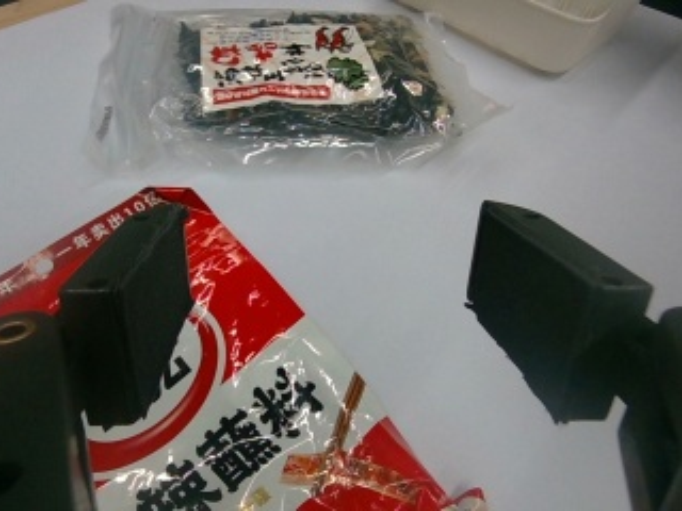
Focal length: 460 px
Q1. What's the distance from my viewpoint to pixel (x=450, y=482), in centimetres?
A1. It's roughly 19.8 centimetres from the lens.

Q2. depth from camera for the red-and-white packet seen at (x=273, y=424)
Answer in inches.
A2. I'd say 7.5 inches.

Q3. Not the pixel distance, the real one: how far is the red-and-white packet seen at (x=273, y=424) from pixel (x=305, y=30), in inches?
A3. roughly 11.5 inches

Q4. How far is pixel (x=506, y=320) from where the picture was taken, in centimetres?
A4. About 9.9 centimetres.

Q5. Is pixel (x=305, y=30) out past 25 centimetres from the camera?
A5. Yep.

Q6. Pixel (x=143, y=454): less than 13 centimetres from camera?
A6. Nope.

